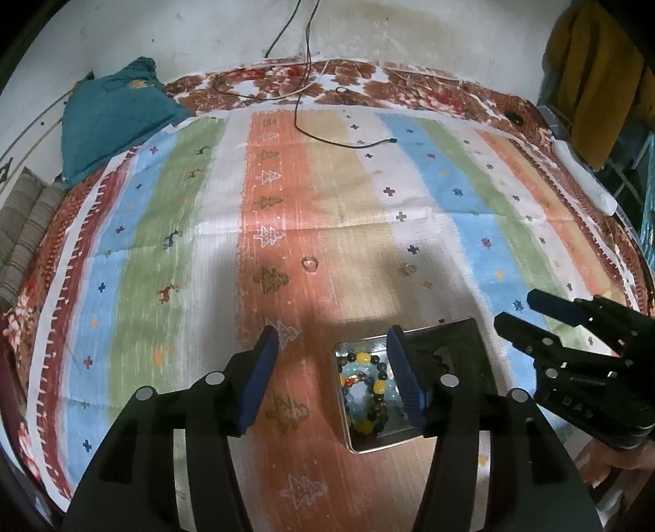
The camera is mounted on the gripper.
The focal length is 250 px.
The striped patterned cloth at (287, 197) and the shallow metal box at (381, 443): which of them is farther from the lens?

The striped patterned cloth

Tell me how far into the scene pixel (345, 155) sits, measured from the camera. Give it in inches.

Around 17.2 in

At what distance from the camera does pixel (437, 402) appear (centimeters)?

Around 7.0 cm

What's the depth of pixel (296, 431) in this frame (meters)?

Around 0.197 m

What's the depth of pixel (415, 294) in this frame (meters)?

Around 0.295 m

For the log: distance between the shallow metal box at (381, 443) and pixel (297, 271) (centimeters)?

Around 20.6 cm

